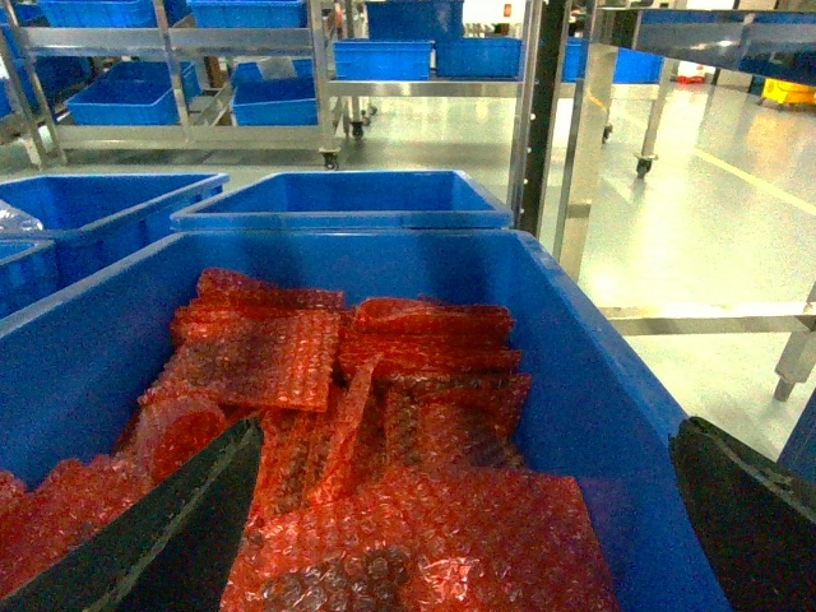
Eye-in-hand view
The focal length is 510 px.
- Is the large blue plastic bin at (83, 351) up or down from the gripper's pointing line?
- Go down.
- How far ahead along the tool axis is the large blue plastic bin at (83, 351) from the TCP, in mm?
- That'd be 201 mm.
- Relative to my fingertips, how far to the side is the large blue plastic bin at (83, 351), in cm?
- 23.2 cm left.
